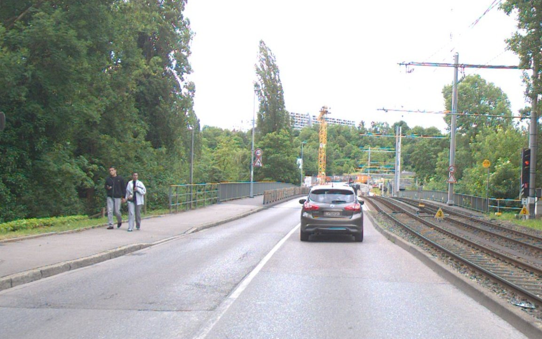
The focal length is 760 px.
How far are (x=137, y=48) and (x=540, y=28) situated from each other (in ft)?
65.9

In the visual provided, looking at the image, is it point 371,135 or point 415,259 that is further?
point 371,135

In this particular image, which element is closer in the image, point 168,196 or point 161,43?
point 168,196

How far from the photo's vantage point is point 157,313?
943 centimetres

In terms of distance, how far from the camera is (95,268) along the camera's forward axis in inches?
555

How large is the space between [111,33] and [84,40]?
271cm

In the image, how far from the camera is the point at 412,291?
1116 cm

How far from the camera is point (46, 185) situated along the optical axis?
30392 millimetres

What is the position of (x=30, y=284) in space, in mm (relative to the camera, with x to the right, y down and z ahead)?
(-3632, 1667, 11923)

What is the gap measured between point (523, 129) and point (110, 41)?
87.7ft

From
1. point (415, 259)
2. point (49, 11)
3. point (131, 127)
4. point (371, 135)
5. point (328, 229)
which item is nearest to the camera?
point (415, 259)

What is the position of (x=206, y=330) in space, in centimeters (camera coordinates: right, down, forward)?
(-69, 167, 828)

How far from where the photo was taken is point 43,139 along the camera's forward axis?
2764 cm

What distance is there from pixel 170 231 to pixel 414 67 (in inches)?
772

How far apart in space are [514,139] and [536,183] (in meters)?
6.90

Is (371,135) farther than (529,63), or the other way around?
(371,135)

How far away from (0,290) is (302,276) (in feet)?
15.9

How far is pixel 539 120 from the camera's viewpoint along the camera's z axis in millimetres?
42220

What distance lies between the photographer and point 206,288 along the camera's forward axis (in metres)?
11.6

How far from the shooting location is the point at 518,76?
3878 centimetres

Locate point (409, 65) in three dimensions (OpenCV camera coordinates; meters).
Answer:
(7.54, -5.41, 40.99)

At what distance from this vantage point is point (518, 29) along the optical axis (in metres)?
39.0

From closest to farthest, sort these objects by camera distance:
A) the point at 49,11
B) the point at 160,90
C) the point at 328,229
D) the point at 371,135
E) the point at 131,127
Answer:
the point at 328,229 < the point at 49,11 < the point at 131,127 < the point at 160,90 < the point at 371,135
